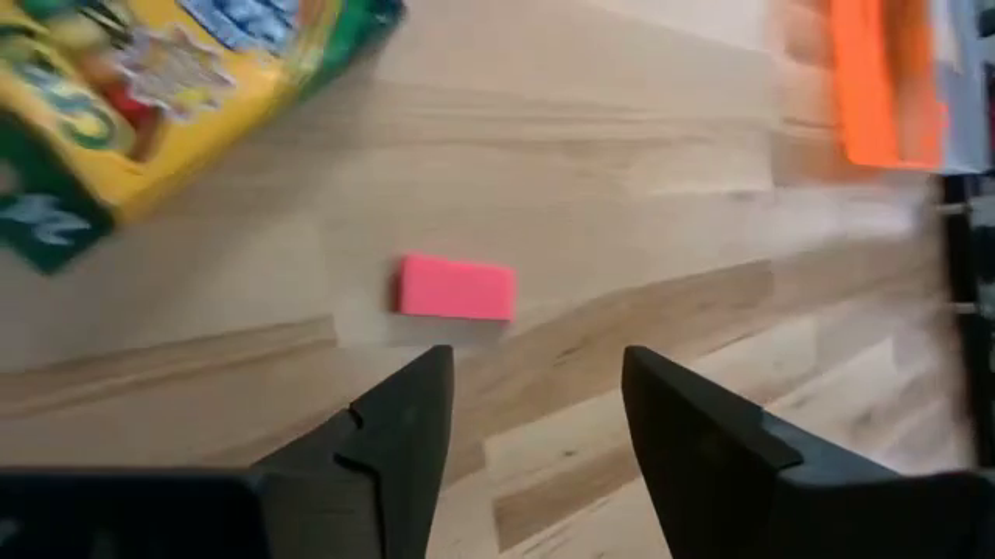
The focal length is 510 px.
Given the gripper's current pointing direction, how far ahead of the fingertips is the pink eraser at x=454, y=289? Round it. 8 centimetres along the approach axis.
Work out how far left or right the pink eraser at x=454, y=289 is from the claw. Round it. Best guess: 3 centimetres left.
